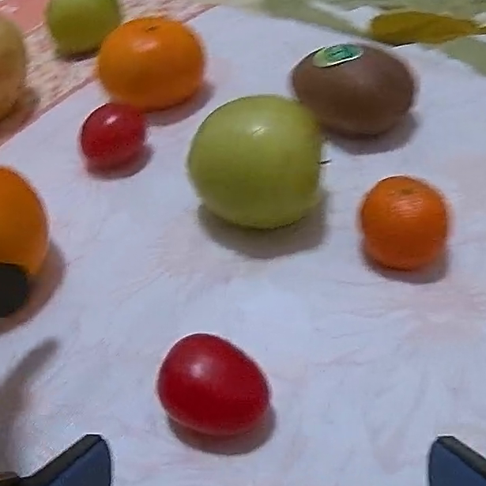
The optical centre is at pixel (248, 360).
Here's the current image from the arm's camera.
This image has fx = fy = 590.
[request] Estimate the camera-relative 3D coordinates of the green apple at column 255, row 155. Units: inches. Axes: x right, y down, z forward.
[reply] (-0.1, -2.1, 8.2)
[request] in camera coordinates (x right, y down, z forward), what is the position of the kiwi? use inches.
[reply] (1.6, -3.9, 10.0)
